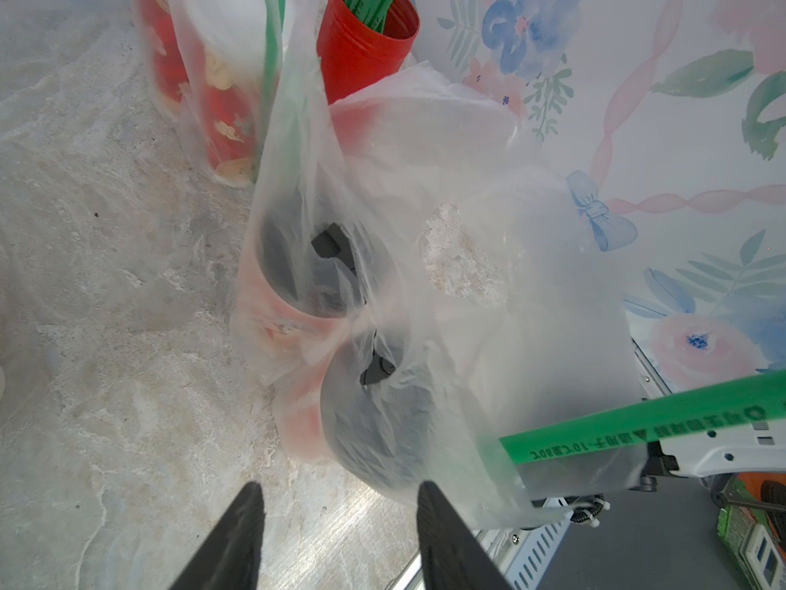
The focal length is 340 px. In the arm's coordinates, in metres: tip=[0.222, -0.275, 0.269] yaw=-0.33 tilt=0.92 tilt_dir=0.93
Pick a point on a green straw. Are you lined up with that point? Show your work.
Green straw: pixel (670, 418)
Going straight down, the gripper lands at: (245, 465)
Offset right in the picture ≈ 0.093 m
Offset up in the picture ≈ 0.018 m
Picture right, in the arm's axes = (cos(yaw), sin(yaw)) = (cos(-0.33), sin(-0.33)) = (0.946, -0.324)
Picture up, in the arm's axes = (-sin(yaw), cos(yaw)) = (0.324, 0.946)
Move = offset right × picture right + offset up × picture up = 0.093 × (0.946, -0.324) + 0.018 × (0.324, 0.946) = (0.094, -0.013) m
New position = tip + move = (0.222, -0.275) + (0.094, -0.013) = (0.316, -0.288) m
Distance to move = √(0.094² + (-0.013)²) = 0.095 m
Lined up (within 0.02 m)? 0.095 ≥ 0.02, so no
